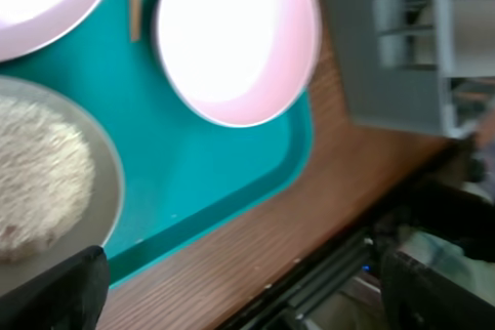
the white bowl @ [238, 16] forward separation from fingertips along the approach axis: 0.19 meters
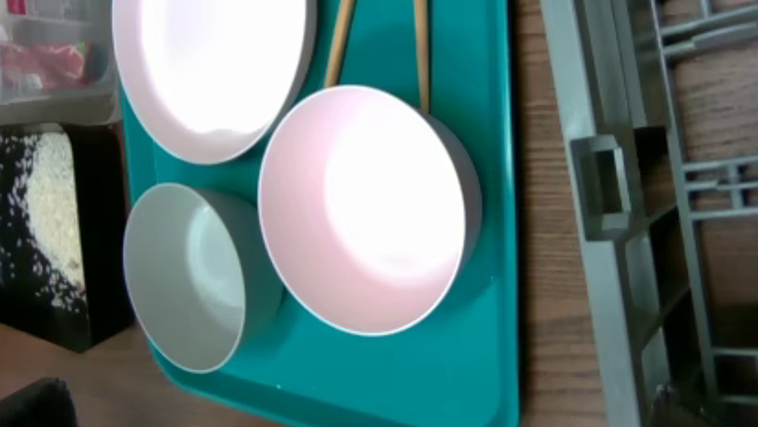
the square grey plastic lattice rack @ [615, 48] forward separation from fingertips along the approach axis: 0.12 meters
